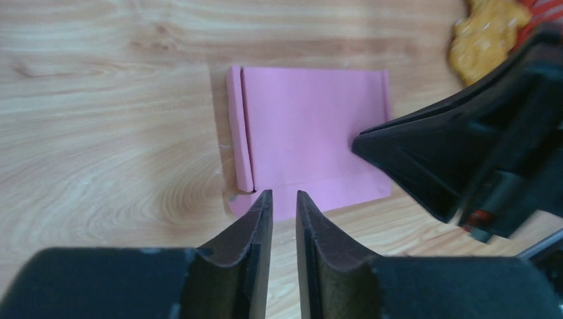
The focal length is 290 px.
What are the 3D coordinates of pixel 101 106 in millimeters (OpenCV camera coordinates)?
(-111, -33, 170)

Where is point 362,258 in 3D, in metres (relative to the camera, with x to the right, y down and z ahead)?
(0.018, 0.023, 0.070)

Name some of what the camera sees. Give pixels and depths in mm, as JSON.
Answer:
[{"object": "table", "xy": [99, 133], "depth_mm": 170}, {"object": "pink paper box", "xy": [312, 133], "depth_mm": 205}]

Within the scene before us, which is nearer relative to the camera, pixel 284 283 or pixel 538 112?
pixel 538 112

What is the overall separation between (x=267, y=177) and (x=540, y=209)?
0.465 feet

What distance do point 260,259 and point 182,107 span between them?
14.6 centimetres

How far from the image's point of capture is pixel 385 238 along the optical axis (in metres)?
0.268

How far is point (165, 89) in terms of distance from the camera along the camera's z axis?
7.30 inches

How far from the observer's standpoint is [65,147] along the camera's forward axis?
0.163m

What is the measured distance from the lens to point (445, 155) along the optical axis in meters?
0.158

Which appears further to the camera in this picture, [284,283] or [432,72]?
[432,72]

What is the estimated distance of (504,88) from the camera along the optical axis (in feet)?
0.386

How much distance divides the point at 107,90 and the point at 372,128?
175 mm

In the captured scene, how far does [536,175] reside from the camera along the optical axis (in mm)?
119

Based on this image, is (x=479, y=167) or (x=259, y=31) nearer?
(x=479, y=167)

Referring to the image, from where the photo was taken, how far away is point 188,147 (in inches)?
7.57

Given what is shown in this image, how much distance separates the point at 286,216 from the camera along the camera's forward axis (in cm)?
19.9

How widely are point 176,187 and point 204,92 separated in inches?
2.63
